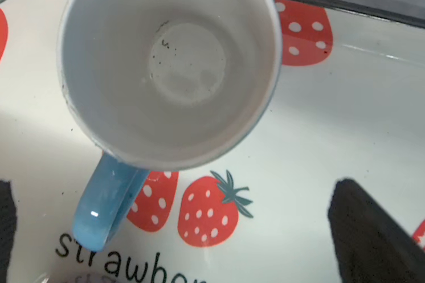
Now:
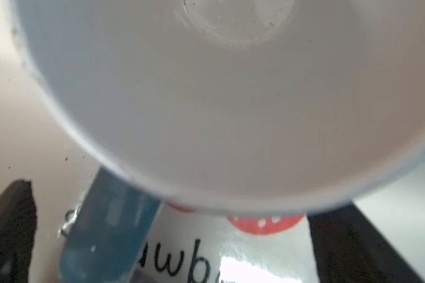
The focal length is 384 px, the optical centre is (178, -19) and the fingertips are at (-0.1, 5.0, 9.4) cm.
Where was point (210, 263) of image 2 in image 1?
[167, 272]
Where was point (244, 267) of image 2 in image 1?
[192, 274]
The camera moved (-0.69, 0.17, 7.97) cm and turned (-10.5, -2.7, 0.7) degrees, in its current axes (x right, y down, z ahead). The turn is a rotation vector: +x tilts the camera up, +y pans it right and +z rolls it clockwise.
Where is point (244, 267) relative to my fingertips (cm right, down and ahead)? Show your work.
Match in image 1: (192, 274)
Lens distortion: small
Corrected for the turn = (192, 274) rotated by (10.5, 2.7, -0.7) degrees = (210, 176)
Parallax in y = 176 − 267 = -91 px
Pixels from centre = 176 − (-19) = 195 px
Depth = (focal length × move down − pixels from centre × move ahead) / parallax = (384 × 0.17 − 195 × 7.97) / (-91) = (65.28 − 1554.15) / (-91) = -1488.87 / (-91) = 16.4 cm
Right of the camera ≈ 2.8 cm
Down from the camera ≈ 11.5 cm
Offset = (right, down, depth) − fingertips = (2.8, 11.5, 16.4) − (-0.1, 5.0, 9.4) = (2.9, 6.5, 7.0) cm
If I closed now, would that point be between the fingertips? no
